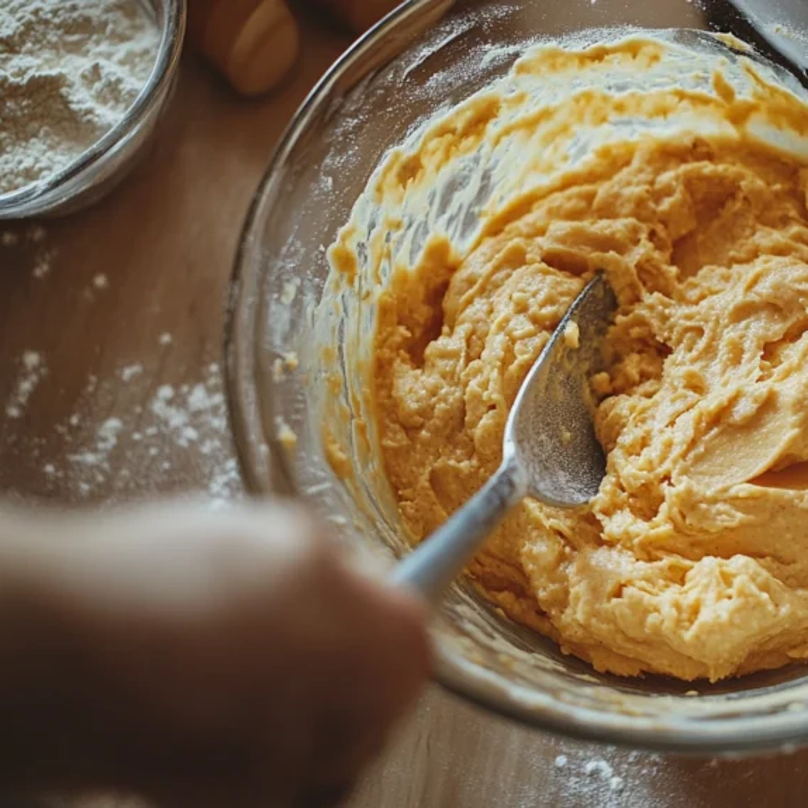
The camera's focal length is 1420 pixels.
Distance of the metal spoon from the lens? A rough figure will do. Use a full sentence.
Judging by eye, the metal spoon is 0.42 m from the camera.

